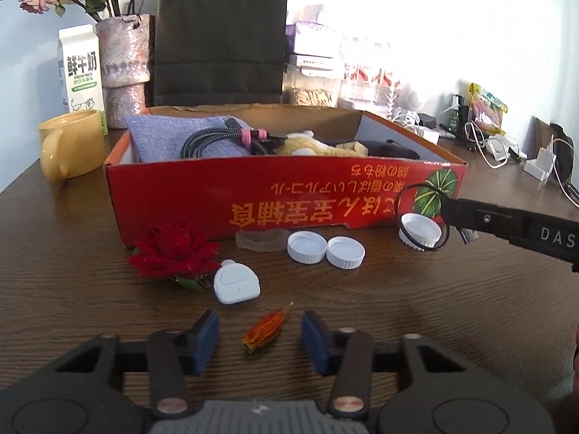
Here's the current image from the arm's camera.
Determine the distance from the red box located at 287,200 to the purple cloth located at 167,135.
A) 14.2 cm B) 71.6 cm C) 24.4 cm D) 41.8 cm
A)
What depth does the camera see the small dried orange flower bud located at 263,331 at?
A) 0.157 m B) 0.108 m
A)
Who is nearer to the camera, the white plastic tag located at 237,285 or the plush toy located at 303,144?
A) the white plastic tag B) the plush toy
A)
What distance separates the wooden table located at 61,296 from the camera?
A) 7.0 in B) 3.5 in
A)
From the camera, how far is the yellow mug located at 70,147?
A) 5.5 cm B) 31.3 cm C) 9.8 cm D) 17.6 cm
B)
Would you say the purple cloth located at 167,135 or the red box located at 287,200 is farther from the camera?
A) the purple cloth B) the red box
A)
